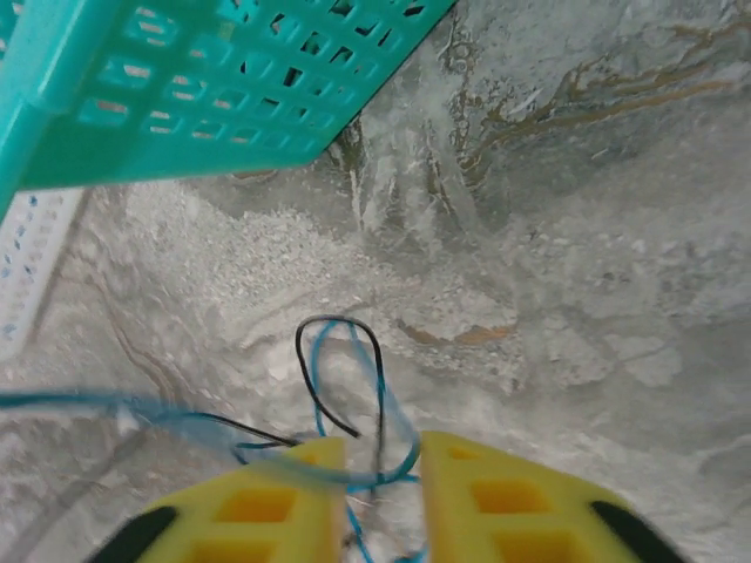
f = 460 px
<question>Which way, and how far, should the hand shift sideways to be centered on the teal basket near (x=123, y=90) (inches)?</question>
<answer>1.9 in to the left</answer>
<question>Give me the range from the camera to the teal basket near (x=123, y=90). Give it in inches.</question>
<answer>3.4 in</answer>
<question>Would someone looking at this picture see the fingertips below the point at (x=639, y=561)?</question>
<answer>No</answer>
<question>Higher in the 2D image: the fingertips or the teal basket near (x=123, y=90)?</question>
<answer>The teal basket near (x=123, y=90)</answer>
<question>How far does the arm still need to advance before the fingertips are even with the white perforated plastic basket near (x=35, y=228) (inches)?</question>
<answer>7.2 in</answer>
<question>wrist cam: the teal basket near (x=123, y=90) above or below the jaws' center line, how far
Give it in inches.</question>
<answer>2.7 in up</answer>
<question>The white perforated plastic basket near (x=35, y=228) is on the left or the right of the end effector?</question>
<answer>Left</answer>
